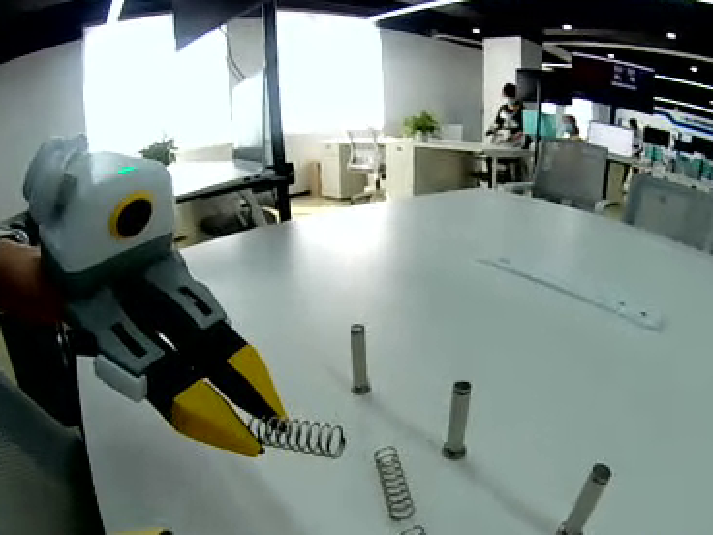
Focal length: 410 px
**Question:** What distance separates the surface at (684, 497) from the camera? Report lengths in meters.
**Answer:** 0.186 m

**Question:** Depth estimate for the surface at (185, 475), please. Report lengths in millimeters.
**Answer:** 244 mm

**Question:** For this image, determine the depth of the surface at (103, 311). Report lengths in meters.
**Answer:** 0.189 m

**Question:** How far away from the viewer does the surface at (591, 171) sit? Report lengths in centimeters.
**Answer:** 212.1 cm

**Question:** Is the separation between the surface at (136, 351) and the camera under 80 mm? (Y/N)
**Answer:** N

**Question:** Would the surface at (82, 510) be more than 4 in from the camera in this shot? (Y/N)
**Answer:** Y

